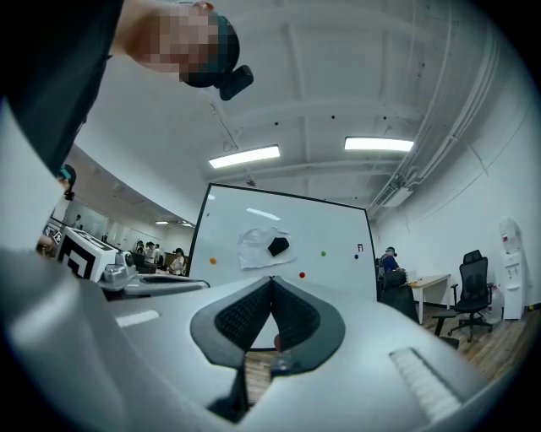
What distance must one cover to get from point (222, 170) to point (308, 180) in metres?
2.373

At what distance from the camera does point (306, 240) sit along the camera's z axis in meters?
0.730

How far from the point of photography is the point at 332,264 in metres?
0.699

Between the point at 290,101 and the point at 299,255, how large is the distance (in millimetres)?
2425

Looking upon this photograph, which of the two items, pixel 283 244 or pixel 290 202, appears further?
pixel 290 202

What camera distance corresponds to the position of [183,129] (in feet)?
6.617

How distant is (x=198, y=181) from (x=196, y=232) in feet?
11.879

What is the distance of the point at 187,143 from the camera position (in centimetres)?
234.4

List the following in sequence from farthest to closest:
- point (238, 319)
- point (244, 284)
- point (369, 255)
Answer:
point (369, 255)
point (244, 284)
point (238, 319)

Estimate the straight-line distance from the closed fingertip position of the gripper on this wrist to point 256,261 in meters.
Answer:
0.553

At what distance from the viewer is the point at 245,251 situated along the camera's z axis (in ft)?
2.064

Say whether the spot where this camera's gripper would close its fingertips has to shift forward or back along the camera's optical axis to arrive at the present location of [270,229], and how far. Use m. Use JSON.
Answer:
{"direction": "forward", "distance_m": 0.604}

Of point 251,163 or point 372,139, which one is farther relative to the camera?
point 251,163

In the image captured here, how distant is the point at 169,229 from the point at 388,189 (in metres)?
7.333

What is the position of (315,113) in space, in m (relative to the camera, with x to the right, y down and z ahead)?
(0.781, -1.831, 1.893)

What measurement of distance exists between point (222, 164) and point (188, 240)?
366.8 cm

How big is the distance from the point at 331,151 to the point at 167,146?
12.608ft

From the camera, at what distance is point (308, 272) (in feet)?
2.148

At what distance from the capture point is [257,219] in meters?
0.724

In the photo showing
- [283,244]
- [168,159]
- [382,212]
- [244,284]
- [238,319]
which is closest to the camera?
[238,319]

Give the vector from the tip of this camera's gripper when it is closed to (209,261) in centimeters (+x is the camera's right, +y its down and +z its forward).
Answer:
(-31.2, 18.8, 47.6)

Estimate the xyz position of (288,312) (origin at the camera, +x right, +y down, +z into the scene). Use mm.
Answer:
(11, 68, 75)

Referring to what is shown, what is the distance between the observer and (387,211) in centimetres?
377.9

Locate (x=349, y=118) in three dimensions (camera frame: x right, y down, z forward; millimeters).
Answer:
(1459, -1822, 1865)

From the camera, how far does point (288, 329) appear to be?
0.072 metres

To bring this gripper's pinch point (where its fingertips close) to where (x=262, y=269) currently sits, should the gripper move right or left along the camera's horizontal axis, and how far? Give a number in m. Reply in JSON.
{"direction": "left", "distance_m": 0.045}

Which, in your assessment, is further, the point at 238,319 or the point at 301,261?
the point at 301,261
